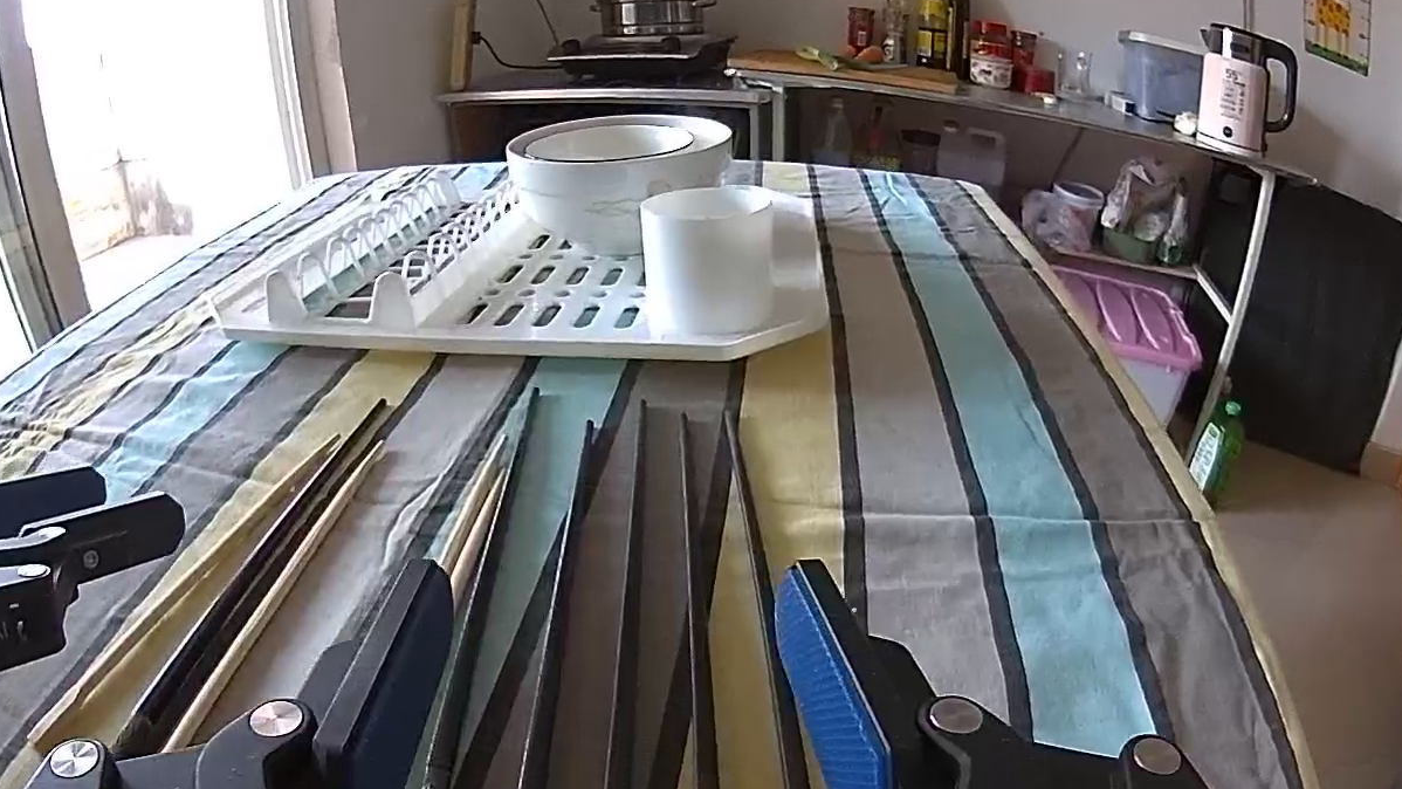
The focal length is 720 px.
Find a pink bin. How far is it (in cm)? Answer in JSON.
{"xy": [1136, 315], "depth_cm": 120.4}
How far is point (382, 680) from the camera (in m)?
0.083
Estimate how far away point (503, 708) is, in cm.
19.4
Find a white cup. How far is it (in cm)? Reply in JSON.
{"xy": [707, 241], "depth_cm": 33.6}
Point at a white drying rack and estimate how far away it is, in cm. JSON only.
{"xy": [526, 289], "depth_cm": 43.7}
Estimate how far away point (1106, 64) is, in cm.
123.0
